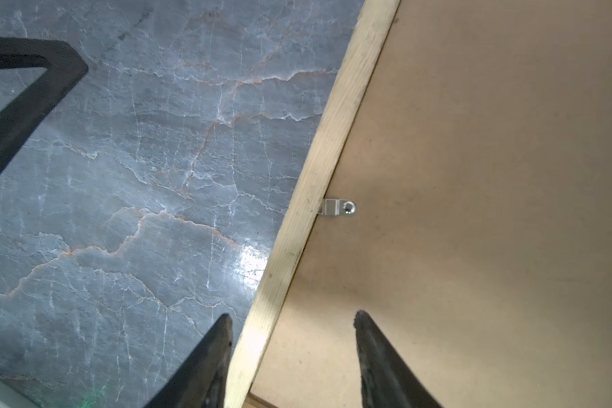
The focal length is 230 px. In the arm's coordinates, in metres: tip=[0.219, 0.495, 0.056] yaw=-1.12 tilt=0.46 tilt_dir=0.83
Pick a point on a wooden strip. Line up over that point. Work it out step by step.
Wooden strip: pixel (377, 13)
Where the gripper would land: (301, 291)
Gap right in the image ~ 0.036 m
Gap up in the image ~ 0.126 m
Image right, in the arm's axes = (cos(yaw), sin(yaw)) = (cos(-1.12), sin(-1.12)) = (0.436, -0.900)
Image up, in the arm's axes = (-sin(yaw), cos(yaw)) = (0.900, 0.436)
Move = gap right * image right + gap up * image up = 0.036 * (0.436, -0.900) + 0.126 * (0.900, 0.436) = (0.129, 0.023) m
New position = tip + move = (0.219, 0.495) + (0.129, 0.023) = (0.348, 0.518) m
Length of the move = sqrt(0.129**2 + 0.023**2) = 0.131 m
Lined up before moving (within 0.02 m)? 0.131 >= 0.02, so no
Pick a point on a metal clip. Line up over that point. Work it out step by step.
Metal clip: pixel (334, 207)
Where the gripper would land: (301, 291)
Gap right in the image ~ 0.017 m
Gap up in the image ~ 0.043 m
Image right, in the arm's axes = (cos(yaw), sin(yaw)) = (cos(-1.12), sin(-1.12)) = (0.436, -0.900)
Image up, in the arm's axes = (-sin(yaw), cos(yaw)) = (0.900, 0.436)
Move = gap right * image right + gap up * image up = 0.017 * (0.436, -0.900) + 0.043 * (0.900, 0.436) = (0.046, 0.003) m
New position = tip + move = (0.219, 0.495) + (0.046, 0.003) = (0.265, 0.498) m
Length of the move = sqrt(0.046**2 + 0.003**2) = 0.046 m
Lined up before moving (within 0.02 m)? 0.046 >= 0.02, so no
